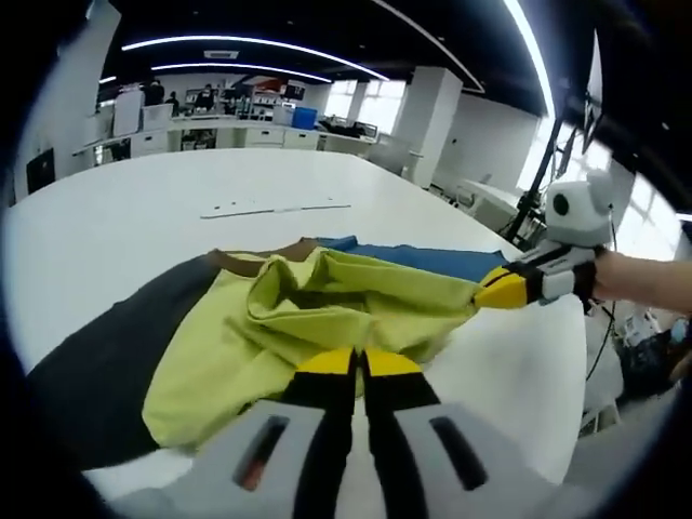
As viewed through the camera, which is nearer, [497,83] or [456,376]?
[456,376]

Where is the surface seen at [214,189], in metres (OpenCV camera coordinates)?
(-0.280, -0.127, 0.376)

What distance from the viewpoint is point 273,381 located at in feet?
0.410

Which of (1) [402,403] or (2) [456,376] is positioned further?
(2) [456,376]

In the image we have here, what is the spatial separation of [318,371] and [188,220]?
1.030 ft

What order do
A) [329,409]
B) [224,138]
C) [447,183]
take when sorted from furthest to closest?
[447,183] → [224,138] → [329,409]

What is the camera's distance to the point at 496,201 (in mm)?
1688

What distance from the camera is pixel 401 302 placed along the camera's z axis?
181 mm

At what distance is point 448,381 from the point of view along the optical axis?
170 mm

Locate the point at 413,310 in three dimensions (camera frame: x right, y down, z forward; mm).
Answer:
(47, 47, 180)

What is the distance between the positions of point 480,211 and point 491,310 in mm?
2152

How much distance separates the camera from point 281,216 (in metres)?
0.348

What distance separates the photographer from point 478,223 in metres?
0.639

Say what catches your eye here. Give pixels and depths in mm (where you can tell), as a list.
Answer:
- garment [325, 314]: 133 mm
- large white table [130, 216]

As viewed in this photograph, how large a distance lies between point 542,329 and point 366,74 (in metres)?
6.666

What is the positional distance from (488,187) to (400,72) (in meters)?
3.922

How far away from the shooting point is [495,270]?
0.609 ft

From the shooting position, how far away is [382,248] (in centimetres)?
33.8
